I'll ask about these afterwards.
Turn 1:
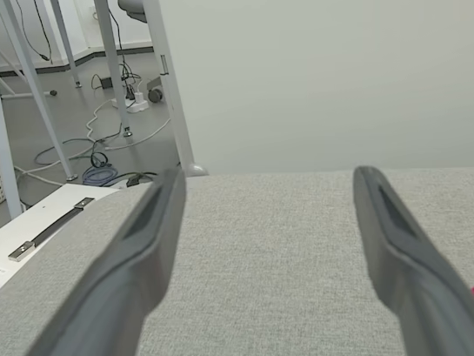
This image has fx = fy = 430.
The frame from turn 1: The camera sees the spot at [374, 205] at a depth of 0.088 metres.
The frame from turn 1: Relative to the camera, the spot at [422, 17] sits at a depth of 0.570 metres.
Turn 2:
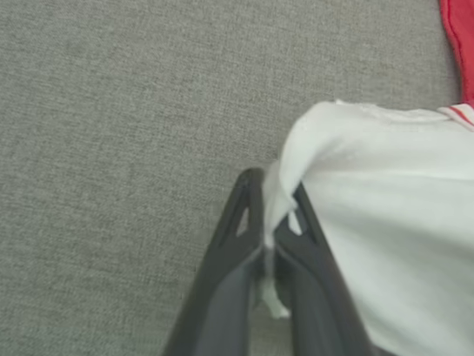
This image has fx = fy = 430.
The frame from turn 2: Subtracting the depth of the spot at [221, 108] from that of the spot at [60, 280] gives -0.033 metres.
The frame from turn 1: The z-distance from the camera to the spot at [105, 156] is 1.647 metres.
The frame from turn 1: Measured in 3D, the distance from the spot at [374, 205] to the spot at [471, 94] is 0.616 metres.
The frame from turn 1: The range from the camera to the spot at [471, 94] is 0.602 metres.
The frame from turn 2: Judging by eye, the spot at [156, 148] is 0.171 metres from the camera.
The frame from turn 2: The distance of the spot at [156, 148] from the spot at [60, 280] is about 0.059 metres.
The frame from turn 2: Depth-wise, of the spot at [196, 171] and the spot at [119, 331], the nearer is the spot at [119, 331].
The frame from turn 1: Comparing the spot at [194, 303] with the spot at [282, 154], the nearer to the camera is the spot at [194, 303].
